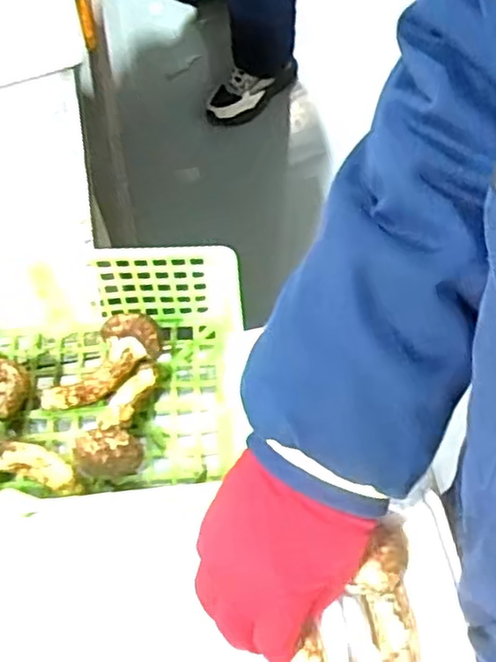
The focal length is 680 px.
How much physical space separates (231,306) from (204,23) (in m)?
1.494

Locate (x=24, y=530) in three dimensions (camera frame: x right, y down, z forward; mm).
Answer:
(-151, 135, 462)

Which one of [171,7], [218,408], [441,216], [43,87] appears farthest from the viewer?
[171,7]

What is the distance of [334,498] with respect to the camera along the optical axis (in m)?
0.324

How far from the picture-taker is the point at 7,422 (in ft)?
1.821

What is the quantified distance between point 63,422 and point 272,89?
133.5 centimetres

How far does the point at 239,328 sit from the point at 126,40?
1.442 meters

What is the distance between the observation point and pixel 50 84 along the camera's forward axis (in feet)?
2.400

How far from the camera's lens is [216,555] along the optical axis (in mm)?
354

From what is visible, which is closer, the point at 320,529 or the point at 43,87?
the point at 320,529

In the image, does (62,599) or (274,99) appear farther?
(274,99)

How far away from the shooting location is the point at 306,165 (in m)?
1.759

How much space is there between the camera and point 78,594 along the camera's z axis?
0.512 meters

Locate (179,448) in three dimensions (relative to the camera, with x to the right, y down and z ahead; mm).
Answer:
(-55, 95, 548)

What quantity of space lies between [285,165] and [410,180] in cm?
147.1

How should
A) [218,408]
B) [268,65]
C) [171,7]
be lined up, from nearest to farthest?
[218,408]
[268,65]
[171,7]

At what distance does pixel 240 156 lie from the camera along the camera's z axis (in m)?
1.708

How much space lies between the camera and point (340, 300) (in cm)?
30.6

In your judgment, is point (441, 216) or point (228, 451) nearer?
point (441, 216)

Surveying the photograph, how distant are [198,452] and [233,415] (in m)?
0.042

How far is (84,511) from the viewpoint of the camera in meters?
0.449

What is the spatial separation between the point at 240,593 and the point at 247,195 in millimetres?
1446

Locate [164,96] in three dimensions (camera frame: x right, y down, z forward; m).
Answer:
(-0.206, -0.581, 1.716)
